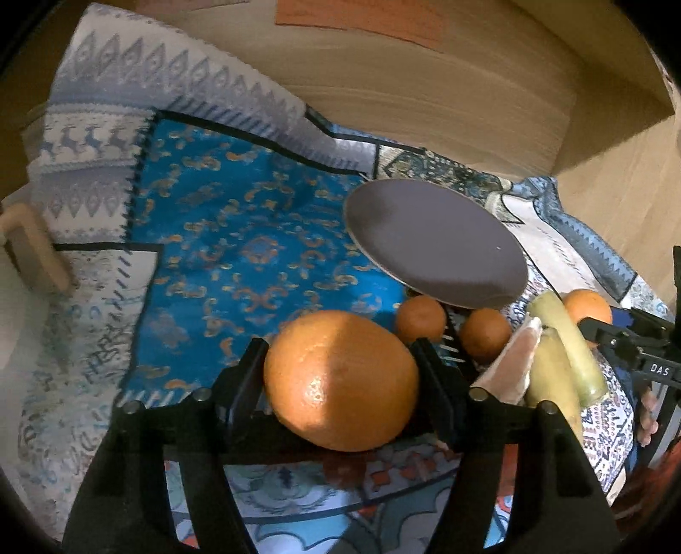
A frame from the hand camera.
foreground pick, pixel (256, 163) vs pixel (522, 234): pixel (256, 163)
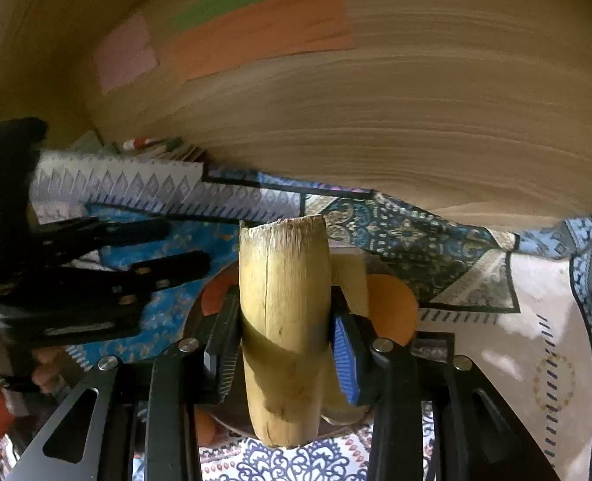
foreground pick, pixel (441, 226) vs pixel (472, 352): pixel (472, 352)
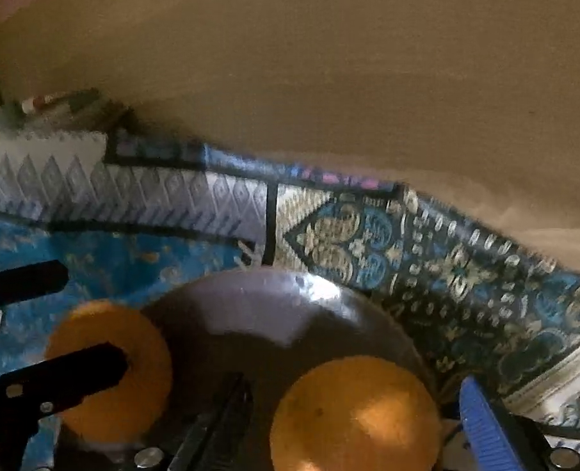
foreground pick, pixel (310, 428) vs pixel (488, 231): pixel (310, 428)
